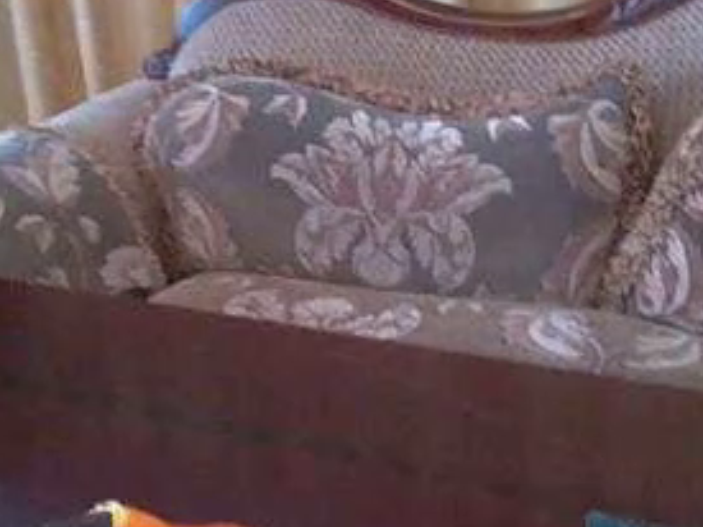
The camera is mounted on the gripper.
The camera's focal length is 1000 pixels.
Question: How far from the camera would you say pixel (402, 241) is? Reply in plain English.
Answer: 1.33m or so.

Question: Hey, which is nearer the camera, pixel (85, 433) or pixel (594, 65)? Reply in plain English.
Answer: The closer one is pixel (85, 433).

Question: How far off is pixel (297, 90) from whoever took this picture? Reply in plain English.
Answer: The depth is 1.40m.

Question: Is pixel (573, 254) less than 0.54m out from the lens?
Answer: Nope

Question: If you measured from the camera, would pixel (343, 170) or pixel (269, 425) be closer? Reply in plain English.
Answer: That would be pixel (269, 425).

